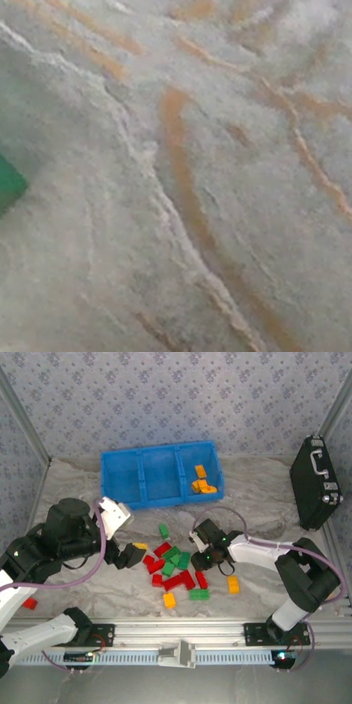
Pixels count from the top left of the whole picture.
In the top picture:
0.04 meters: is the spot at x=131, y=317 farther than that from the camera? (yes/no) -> Yes
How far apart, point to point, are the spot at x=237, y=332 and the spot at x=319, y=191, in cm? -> 2
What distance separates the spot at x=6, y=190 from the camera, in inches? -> 3
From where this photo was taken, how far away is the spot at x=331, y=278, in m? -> 0.09
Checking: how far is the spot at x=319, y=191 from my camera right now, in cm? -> 9
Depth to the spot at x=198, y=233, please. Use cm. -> 9
